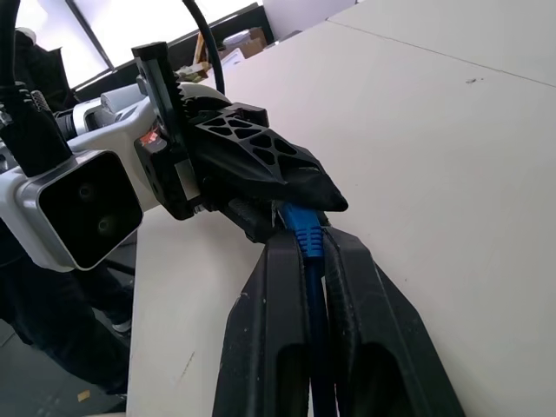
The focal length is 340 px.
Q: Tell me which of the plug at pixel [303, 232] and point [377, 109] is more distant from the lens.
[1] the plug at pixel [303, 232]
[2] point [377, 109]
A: [2] point [377, 109]
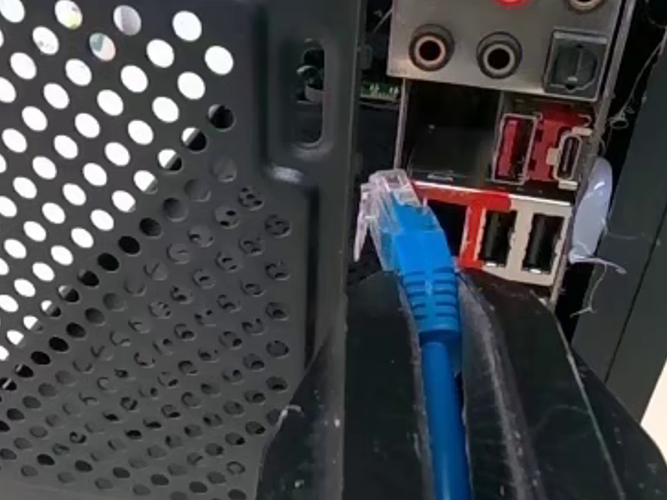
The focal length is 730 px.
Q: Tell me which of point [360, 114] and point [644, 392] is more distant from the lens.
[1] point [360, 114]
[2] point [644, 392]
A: [2] point [644, 392]
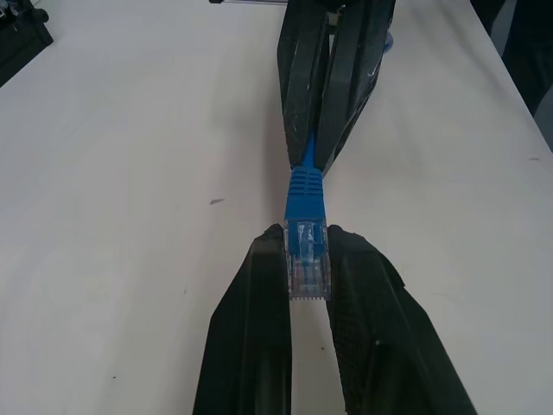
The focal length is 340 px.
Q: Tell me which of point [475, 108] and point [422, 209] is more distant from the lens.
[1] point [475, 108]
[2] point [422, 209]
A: [1] point [475, 108]
